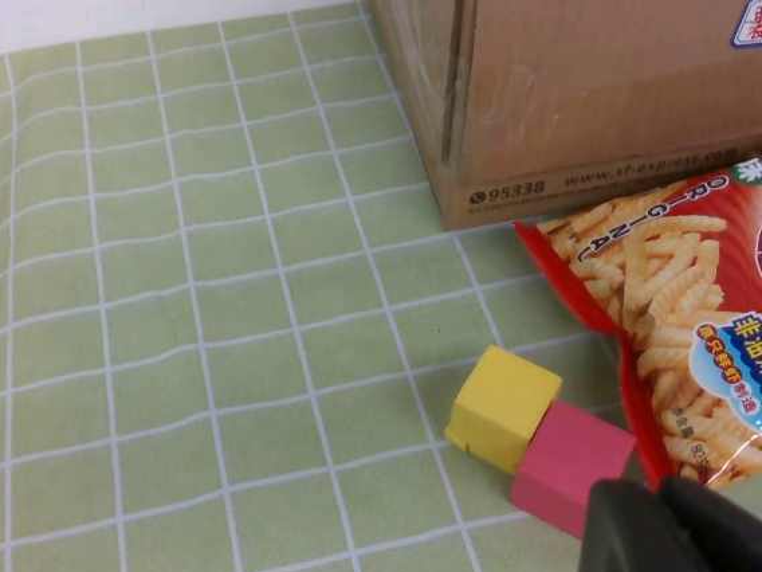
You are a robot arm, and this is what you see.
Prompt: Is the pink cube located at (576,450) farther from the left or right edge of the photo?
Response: left

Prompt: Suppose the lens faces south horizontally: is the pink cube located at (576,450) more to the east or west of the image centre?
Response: west

